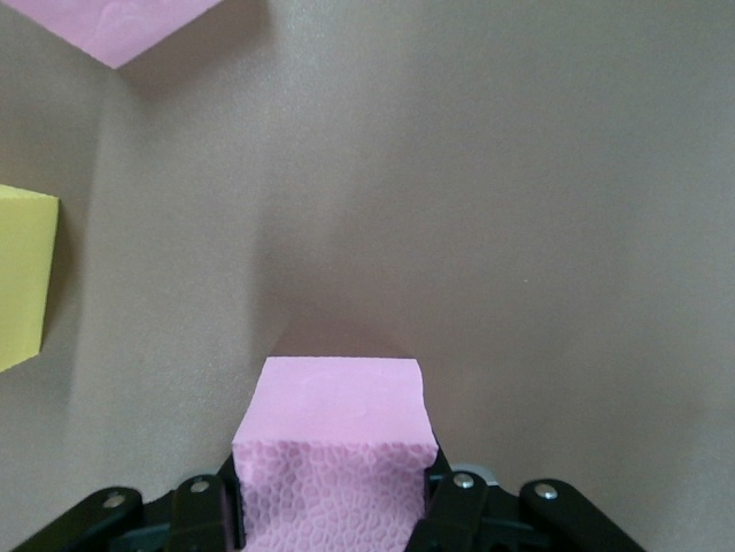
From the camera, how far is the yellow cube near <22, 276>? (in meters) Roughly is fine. 0.15 meters.
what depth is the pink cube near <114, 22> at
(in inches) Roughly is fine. 5 inches.
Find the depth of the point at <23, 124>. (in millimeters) 158 millimeters.
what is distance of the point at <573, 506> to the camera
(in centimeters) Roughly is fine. 10 centimeters.
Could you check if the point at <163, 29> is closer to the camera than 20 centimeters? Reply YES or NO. YES.
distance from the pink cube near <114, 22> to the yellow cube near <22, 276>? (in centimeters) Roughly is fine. 9 centimeters.
